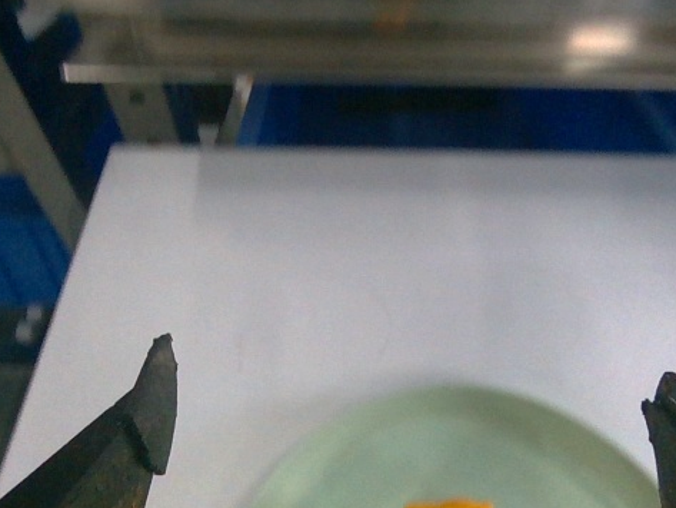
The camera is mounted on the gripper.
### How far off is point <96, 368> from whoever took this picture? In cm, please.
27.5 cm

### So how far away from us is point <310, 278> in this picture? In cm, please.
30.4 cm

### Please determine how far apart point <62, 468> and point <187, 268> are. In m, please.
0.240 m

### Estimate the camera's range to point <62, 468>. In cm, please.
7.6 cm

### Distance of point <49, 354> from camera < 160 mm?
no

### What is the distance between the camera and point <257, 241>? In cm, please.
32.1 cm

